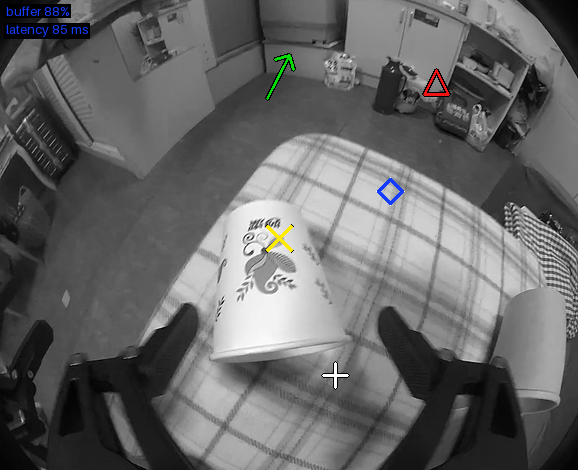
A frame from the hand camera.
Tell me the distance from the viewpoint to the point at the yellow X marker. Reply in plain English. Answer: Its depth is about 10.5 cm.
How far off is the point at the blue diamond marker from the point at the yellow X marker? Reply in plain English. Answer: 13.2 cm or so.
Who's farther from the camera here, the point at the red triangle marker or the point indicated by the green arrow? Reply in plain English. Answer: The point indicated by the green arrow.
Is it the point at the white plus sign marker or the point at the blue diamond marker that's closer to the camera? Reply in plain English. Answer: The point at the white plus sign marker is the nearer one.
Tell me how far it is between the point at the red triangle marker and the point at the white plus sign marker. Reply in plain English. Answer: Approximately 161.6 cm.
